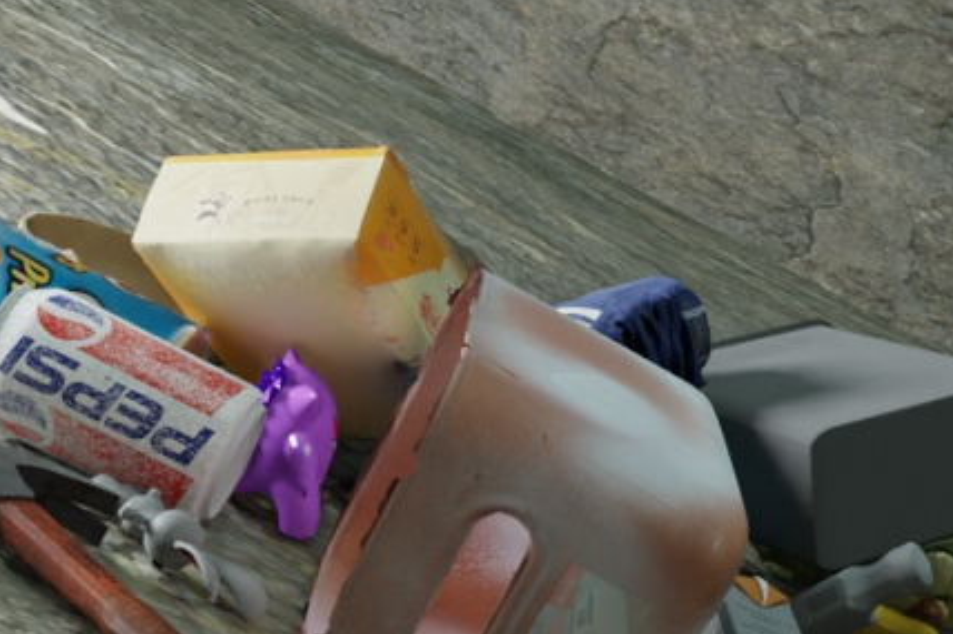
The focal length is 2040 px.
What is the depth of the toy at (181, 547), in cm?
97.2
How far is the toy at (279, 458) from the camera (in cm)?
109.6
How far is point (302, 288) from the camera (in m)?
1.113
